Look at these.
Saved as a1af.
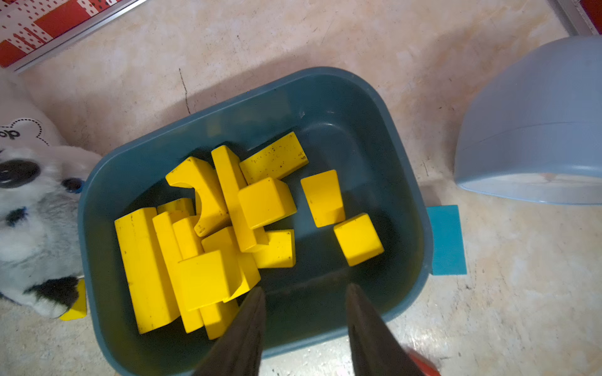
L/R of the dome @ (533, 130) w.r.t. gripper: right
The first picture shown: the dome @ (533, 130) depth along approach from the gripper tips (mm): 49
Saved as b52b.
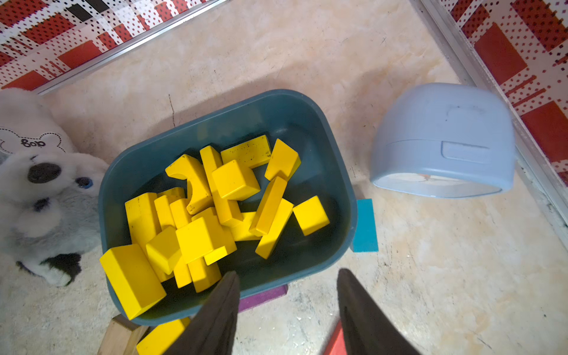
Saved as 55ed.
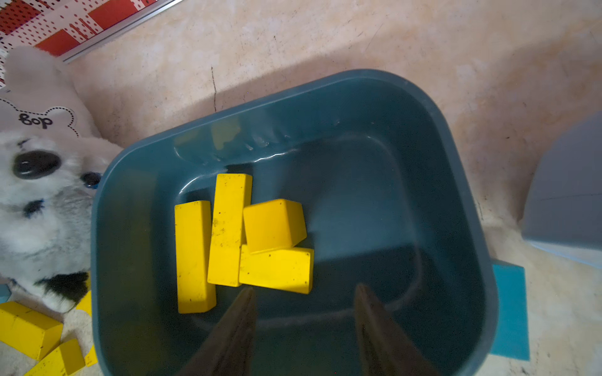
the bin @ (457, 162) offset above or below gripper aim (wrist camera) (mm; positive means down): -49
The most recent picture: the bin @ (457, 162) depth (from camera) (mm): 107
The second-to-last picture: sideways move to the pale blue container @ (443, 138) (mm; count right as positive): 112
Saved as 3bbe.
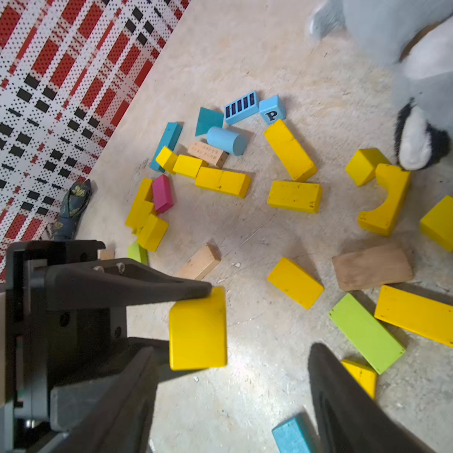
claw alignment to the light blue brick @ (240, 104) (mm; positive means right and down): [14, -65]
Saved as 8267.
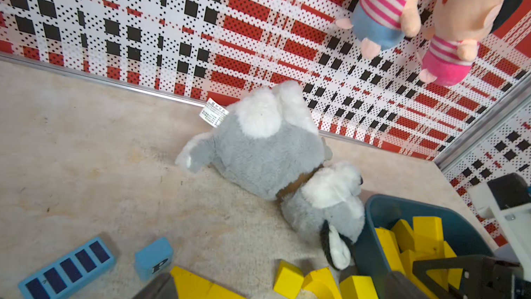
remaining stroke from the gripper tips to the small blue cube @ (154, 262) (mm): 89
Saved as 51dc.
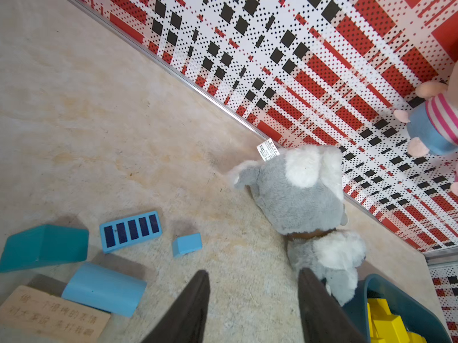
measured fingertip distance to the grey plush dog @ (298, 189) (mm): 198
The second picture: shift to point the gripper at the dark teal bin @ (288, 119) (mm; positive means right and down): [1, -38]
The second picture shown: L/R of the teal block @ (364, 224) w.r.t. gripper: right
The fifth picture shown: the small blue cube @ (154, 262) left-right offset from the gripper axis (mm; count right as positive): -115
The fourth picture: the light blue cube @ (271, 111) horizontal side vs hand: right
